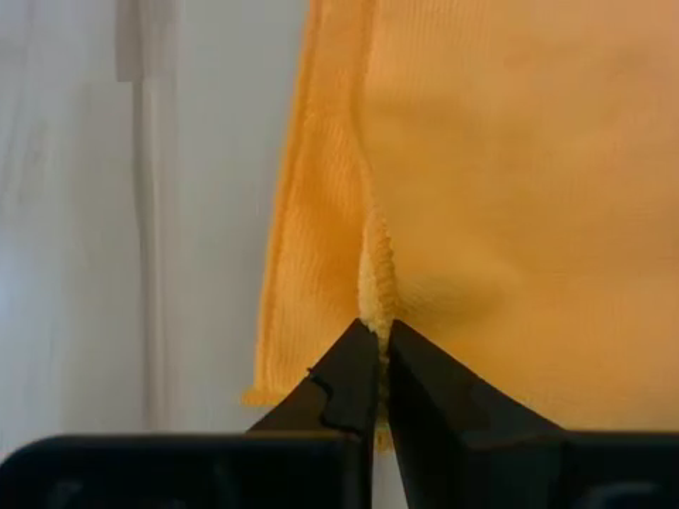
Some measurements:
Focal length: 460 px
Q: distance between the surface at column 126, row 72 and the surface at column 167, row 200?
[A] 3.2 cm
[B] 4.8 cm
B
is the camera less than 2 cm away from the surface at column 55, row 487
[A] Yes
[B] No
B
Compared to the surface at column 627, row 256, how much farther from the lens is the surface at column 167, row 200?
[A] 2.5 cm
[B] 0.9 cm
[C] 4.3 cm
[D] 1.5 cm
A
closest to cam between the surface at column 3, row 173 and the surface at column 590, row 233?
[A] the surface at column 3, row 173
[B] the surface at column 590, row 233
B
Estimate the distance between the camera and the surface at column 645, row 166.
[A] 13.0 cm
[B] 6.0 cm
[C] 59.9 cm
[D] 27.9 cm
A
